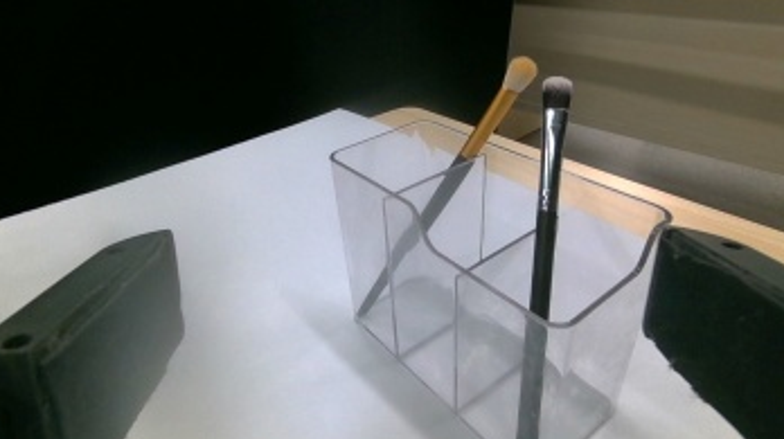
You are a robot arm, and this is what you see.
What does the organizer measure across?
Options: 8.2 centimeters | 12.8 centimeters | 20.1 centimeters | 5.2 centimeters
Answer:
12.8 centimeters
Quick one: depth of the organizer?
Options: 32.0 centimeters | 16.2 centimeters | 63.0 centimeters
Answer:
16.2 centimeters
